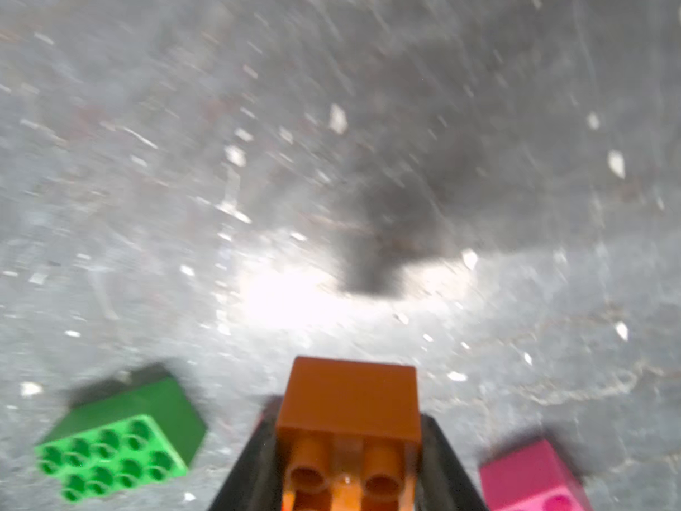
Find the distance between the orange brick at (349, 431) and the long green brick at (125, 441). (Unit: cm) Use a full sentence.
The estimated distance from the long green brick at (125, 441) to the orange brick at (349, 431) is 11.8 cm.

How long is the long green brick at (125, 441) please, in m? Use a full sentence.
The object referred to as the long green brick at (125, 441) is roughly 0.069 m long.

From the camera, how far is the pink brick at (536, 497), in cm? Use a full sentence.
The pink brick at (536, 497) has a depth from the camera of 13.9 cm.

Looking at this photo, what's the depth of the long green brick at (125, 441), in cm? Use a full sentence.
The distance from the camera to the long green brick at (125, 441) is 14.9 cm.

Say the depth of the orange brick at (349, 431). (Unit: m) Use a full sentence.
Along the camera's viewing axis, the orange brick at (349, 431) is 0.082 m out.

